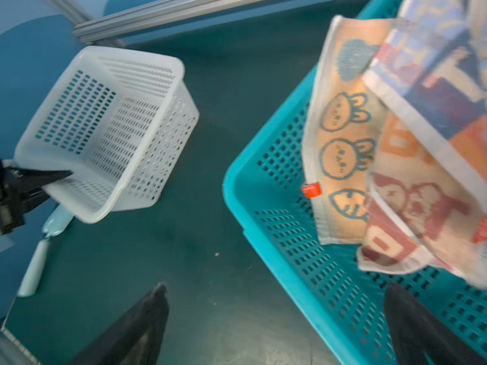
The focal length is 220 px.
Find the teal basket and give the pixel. (237, 195)
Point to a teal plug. I can't see the teal plug here.
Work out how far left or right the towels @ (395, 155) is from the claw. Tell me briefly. 12.5 centimetres right, approximately.
